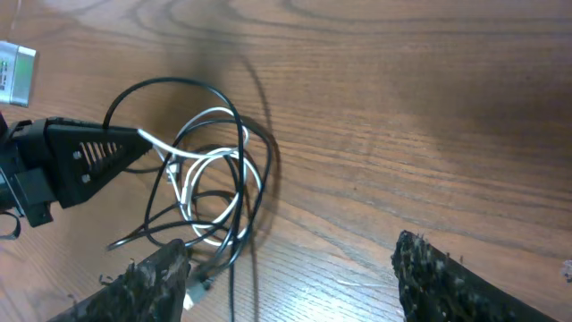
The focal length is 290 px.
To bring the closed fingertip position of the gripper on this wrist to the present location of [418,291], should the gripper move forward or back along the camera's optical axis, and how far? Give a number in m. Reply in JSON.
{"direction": "back", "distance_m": 0.018}

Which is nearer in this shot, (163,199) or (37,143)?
(37,143)

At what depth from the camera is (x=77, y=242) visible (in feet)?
1.36

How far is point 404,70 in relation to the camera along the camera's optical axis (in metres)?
0.24

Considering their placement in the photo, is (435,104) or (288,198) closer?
(435,104)

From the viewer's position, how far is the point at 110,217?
0.39 m

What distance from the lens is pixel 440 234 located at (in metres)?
0.20

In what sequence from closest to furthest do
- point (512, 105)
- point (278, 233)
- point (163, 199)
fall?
point (512, 105), point (278, 233), point (163, 199)

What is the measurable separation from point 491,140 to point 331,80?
0.443 ft

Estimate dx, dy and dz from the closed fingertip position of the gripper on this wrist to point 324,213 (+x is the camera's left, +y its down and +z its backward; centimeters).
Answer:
(-3.6, 1.1, -15.2)

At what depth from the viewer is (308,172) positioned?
262 millimetres

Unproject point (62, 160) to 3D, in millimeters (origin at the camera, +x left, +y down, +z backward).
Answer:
(175, 1, -227)

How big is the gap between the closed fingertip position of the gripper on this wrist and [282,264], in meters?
0.17

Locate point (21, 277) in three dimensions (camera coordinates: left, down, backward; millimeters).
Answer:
(428, 193, -471)

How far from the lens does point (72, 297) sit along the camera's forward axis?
39.3 centimetres

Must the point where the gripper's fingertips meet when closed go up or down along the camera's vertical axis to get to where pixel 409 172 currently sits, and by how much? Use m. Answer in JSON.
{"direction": "up", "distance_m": 0.025}

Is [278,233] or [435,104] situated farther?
[278,233]

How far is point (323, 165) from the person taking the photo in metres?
0.26

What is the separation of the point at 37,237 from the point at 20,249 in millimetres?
57

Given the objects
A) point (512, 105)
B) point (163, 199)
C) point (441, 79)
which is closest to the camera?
point (512, 105)

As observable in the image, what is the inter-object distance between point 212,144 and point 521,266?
0.928ft

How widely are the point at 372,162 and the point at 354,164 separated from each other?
15 mm

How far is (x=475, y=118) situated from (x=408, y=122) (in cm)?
4.4

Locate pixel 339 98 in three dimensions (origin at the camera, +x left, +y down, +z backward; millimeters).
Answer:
(-50, -55, -261)

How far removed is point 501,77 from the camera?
0.20 metres

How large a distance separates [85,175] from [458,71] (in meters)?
0.31

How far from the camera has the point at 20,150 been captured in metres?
0.21
